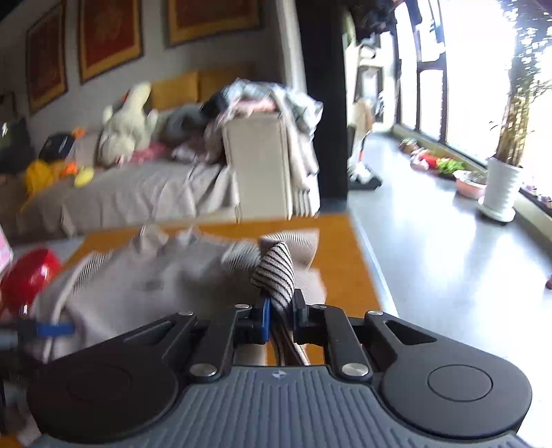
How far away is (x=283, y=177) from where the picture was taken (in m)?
1.057

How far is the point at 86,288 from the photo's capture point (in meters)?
0.303

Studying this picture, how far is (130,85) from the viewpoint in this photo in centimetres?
150.5

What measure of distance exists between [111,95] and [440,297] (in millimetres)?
2552

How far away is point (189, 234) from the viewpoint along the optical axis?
1.298ft

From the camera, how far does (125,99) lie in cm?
140.5

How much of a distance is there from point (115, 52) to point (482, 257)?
290.5 centimetres

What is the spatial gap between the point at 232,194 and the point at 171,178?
11.88 inches

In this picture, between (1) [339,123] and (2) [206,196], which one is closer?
(2) [206,196]

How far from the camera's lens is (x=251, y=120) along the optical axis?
93.9cm

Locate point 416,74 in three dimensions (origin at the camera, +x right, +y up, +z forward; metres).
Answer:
(1.854, 2.170, 2.627)

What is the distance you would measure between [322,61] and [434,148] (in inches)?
79.13

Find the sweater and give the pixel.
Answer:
(155, 285)

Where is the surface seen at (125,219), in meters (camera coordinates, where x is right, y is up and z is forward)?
(-0.789, 0.078, 1.153)

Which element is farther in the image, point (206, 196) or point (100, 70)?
point (100, 70)

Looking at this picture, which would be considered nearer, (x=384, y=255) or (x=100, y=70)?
(x=384, y=255)

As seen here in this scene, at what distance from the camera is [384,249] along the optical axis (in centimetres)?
124.6

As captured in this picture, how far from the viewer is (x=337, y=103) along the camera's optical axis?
133.7cm
